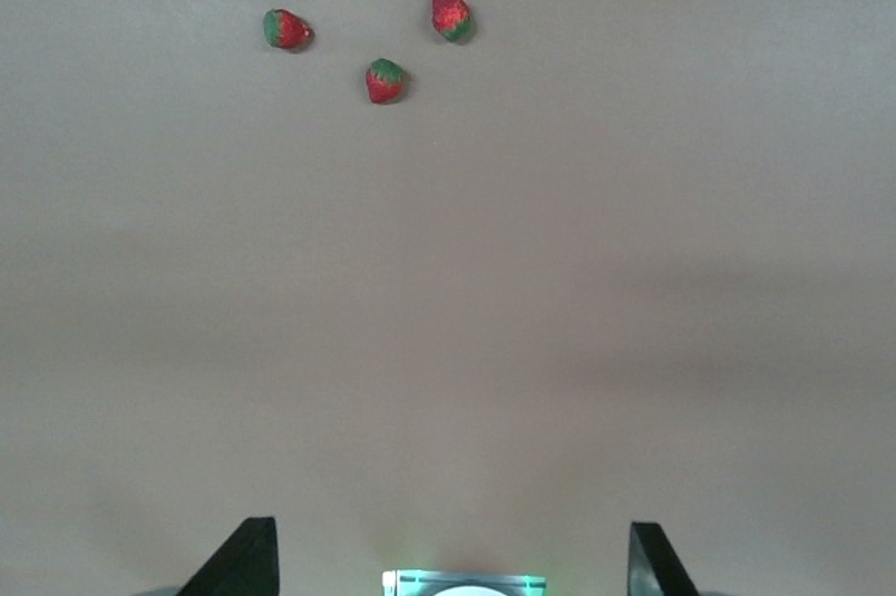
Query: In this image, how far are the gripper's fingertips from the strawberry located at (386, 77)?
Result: Around 44.7 centimeters to the strawberry located at (386, 77).
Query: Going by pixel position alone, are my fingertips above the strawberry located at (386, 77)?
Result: No.
